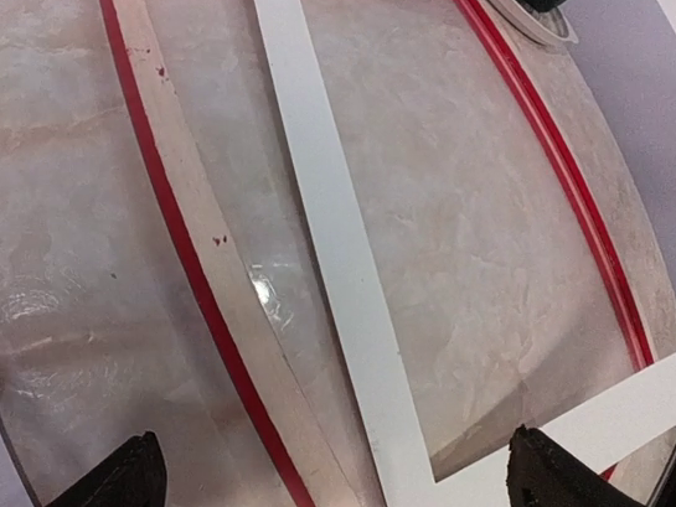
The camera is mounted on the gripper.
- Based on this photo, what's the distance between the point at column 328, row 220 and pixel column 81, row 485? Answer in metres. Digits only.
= 0.155
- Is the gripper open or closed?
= Open
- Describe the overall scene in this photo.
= A glossy, mottled beige-grey surface fills most of the view, with long strips running across it, some white, some pale and some red. Two white strips meet at an angle near the bottom, and part of a pale, rounded object holding something dark shows at the top right. Two black gripper fingertips poke in from the bottom edge.
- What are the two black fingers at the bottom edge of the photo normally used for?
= Gripping and picking up objects
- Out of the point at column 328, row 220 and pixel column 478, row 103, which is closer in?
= point at column 328, row 220
